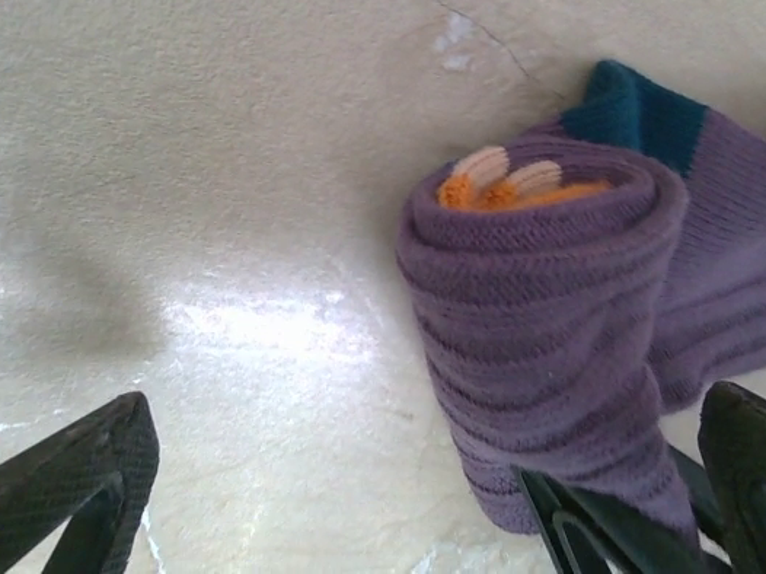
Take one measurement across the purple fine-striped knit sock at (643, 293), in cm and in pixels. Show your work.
True size ≈ 8.7 cm
Edges: (636, 505), (650, 82)
Size in the image = sqrt((650 - 636)^2 + (505 - 82)^2) = 423 px
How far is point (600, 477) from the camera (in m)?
0.095
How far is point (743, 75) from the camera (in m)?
0.143
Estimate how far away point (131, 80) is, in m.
0.096
